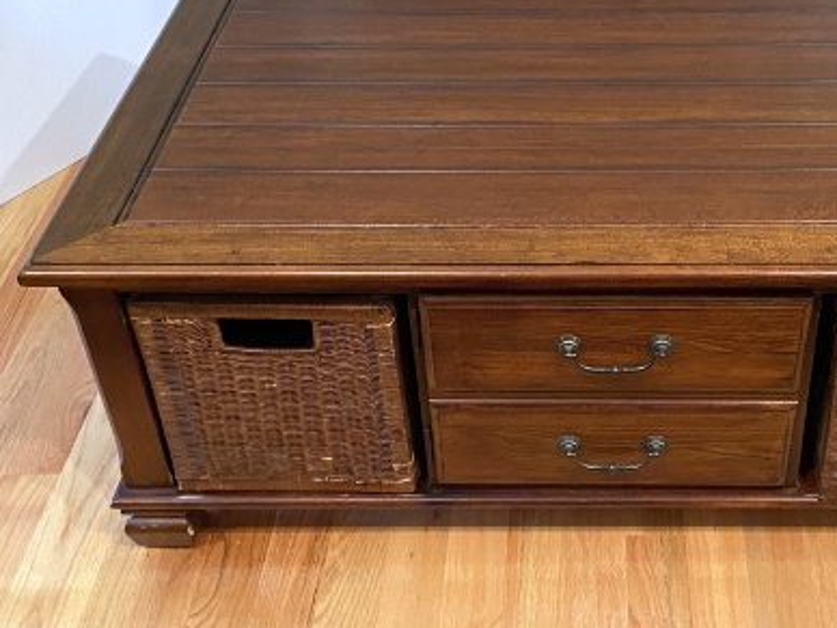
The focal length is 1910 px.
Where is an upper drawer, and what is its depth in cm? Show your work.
Pixel: (611, 344)
Endpoints: (426, 344), (801, 348)
Size in pixels = √((801 − 426)² + (348 − 344)²) = 375 px
Actual size ≈ 41.8 cm
Distance = focal length × actual size / size in pixels = 1910 × 41.8 / 375 = 212.9 cm
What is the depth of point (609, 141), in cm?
219.9
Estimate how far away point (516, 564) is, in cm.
230.9
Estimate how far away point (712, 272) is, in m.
2.017
